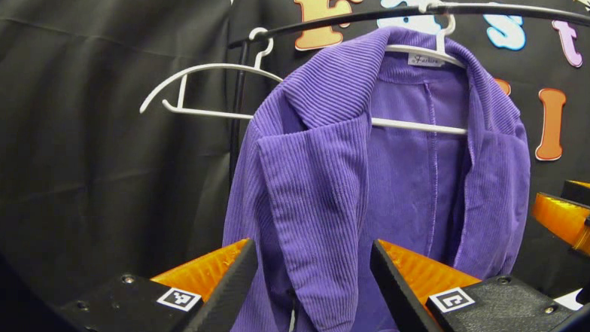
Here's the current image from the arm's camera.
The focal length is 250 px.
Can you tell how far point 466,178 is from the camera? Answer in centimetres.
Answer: Approx. 22.4 centimetres
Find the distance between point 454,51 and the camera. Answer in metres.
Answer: Approx. 0.207 metres
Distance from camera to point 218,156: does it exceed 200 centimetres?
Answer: No
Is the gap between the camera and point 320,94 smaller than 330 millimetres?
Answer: Yes
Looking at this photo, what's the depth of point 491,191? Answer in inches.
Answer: Approx. 8.3 inches
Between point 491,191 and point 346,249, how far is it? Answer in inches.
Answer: Approx. 7.5 inches
